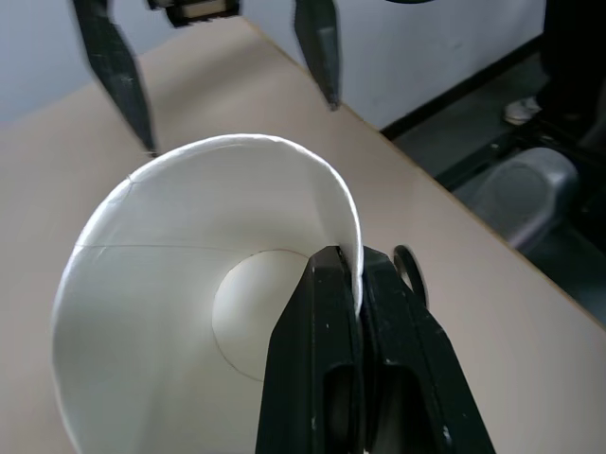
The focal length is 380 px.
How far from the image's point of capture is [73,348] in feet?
0.246

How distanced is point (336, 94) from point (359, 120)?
0.228 meters

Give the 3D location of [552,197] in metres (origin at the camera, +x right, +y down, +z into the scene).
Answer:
(0.278, -0.036, 0.411)

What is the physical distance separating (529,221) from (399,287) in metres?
0.440

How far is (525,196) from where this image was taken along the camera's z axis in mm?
429

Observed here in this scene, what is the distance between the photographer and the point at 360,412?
60mm

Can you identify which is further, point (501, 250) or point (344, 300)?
point (501, 250)

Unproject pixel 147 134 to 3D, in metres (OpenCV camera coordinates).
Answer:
(-0.055, -0.033, 0.131)

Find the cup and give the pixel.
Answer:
[189, 283]

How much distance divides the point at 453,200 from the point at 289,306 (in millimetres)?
270

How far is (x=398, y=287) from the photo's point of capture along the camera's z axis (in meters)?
0.069

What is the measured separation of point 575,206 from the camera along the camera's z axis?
43.2 cm

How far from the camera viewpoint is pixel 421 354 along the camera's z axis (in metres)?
0.060

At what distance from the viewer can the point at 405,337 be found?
0.062 metres

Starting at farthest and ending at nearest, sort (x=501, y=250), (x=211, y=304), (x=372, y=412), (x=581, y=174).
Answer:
(x=581, y=174)
(x=501, y=250)
(x=211, y=304)
(x=372, y=412)

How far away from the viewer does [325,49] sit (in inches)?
5.79

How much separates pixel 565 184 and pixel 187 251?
443mm

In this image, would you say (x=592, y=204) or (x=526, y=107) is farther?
(x=526, y=107)
